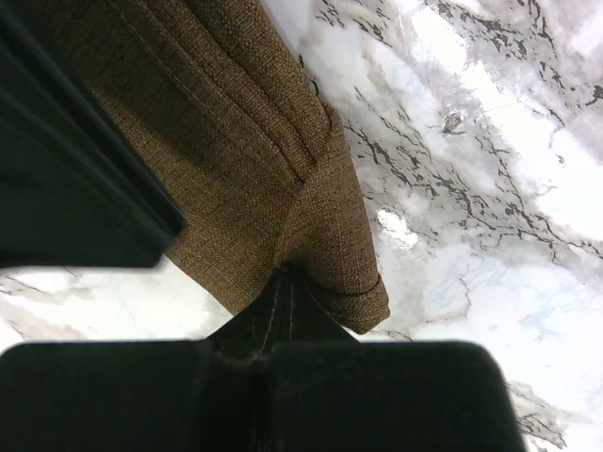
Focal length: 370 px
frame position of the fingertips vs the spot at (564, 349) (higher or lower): Higher
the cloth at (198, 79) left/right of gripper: Left
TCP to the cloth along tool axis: 3.0 cm
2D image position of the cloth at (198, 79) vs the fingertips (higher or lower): Higher
